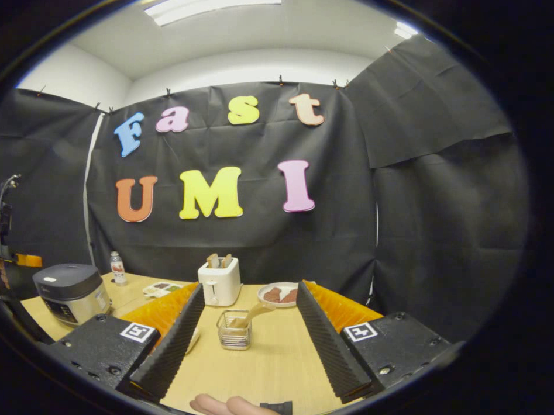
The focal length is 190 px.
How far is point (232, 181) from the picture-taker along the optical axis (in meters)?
0.964

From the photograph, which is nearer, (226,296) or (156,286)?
(226,296)

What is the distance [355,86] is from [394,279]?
4.695 ft

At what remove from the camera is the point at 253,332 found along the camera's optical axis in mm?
408

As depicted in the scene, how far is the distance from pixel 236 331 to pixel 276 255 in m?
0.600

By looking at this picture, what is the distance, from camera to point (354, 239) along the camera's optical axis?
94.2 cm

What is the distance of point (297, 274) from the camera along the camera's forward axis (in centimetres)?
91.1

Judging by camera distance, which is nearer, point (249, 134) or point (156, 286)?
point (156, 286)

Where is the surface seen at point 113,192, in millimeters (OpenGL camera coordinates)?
(-1019, 124, -844)

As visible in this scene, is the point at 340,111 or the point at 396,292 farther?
the point at 340,111

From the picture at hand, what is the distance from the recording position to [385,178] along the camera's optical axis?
88.6 cm

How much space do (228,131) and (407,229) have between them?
3.745ft

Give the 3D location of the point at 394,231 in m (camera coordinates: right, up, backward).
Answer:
(0.612, -0.133, -0.819)

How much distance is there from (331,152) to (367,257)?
69.5 cm

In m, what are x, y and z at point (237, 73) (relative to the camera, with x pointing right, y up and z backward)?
(-0.272, 1.284, -1.157)

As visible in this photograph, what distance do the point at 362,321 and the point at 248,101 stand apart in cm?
132.8

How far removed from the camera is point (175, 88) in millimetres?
1122

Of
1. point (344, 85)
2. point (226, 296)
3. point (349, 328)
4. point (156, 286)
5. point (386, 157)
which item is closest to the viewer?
point (349, 328)

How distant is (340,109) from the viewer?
106.6cm

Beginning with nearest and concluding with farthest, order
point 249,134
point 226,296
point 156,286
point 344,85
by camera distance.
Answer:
point 226,296 → point 156,286 → point 249,134 → point 344,85

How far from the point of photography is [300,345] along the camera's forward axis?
0.343 metres

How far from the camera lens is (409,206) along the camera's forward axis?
73.5 centimetres

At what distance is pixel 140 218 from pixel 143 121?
78.7cm
